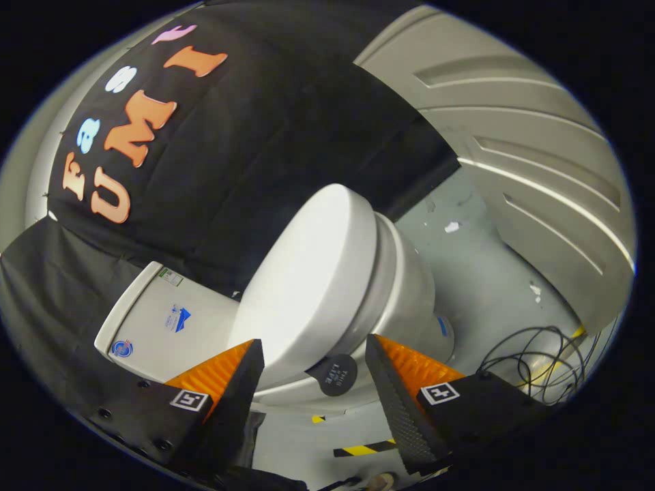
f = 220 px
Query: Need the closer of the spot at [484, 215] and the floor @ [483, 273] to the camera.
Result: the floor @ [483, 273]
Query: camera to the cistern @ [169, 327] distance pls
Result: approximately 41.8 cm
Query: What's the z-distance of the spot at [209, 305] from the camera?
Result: approximately 56.6 cm
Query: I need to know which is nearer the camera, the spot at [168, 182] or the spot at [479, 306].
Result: the spot at [479, 306]
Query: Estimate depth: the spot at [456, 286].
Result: approximately 63.4 cm
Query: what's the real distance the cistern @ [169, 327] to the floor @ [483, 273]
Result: approximately 93.9 cm
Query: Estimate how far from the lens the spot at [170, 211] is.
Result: approximately 98.0 cm
